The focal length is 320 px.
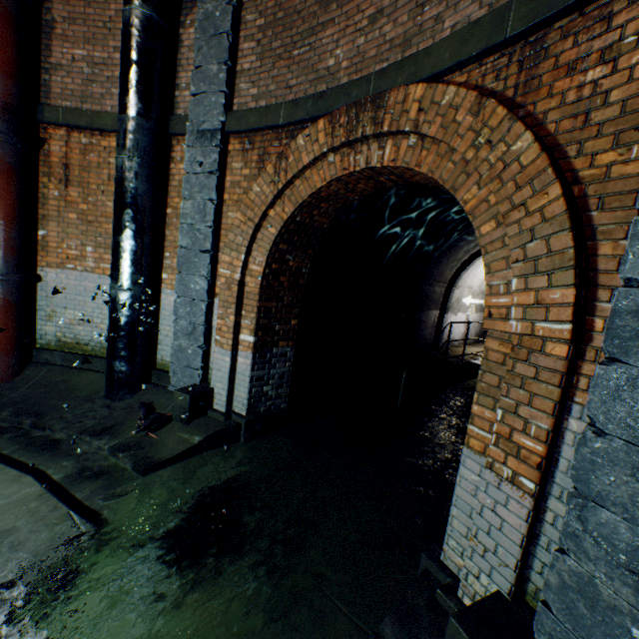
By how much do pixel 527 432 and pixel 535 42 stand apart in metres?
2.79

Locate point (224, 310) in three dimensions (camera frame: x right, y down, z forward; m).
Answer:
(-1.49, -0.15, 5.00)

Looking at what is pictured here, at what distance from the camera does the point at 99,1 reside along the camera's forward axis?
17.2 ft

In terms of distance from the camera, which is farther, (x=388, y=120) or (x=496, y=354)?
(x=388, y=120)

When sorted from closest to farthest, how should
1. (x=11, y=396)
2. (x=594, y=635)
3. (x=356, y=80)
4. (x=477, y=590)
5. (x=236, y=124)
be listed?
(x=594, y=635) < (x=477, y=590) < (x=356, y=80) < (x=236, y=124) < (x=11, y=396)

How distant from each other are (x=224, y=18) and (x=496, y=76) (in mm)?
4157

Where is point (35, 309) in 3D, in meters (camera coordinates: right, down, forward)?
(-5.26, -0.19, 5.92)

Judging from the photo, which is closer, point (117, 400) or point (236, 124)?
point (236, 124)

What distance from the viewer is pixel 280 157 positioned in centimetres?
427

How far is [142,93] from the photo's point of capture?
4707 mm

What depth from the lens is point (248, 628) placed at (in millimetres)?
2627

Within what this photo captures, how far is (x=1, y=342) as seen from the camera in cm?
532

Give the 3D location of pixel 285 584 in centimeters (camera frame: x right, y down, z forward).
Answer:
(-33, 252, 304)

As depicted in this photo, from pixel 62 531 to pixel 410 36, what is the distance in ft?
19.6

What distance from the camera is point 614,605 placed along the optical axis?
5.33 feet

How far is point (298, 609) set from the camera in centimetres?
270

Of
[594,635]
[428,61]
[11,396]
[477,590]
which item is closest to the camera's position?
[594,635]

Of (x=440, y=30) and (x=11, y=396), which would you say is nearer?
(x=440, y=30)

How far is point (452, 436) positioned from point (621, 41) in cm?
638

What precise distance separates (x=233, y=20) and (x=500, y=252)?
198 inches

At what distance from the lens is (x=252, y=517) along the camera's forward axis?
380cm

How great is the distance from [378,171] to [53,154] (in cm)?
577

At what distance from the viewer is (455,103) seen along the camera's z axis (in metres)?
2.68
